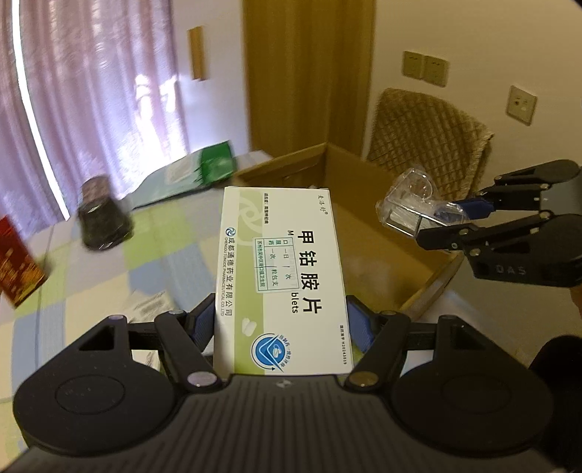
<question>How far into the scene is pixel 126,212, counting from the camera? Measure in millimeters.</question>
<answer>532</answer>
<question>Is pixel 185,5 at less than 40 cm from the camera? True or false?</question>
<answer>false</answer>
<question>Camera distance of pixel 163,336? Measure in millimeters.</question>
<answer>78</answer>
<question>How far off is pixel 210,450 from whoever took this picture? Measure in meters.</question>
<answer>0.038</answer>
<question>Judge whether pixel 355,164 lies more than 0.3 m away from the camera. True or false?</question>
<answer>true</answer>
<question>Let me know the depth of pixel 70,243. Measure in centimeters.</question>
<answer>48.1</answer>
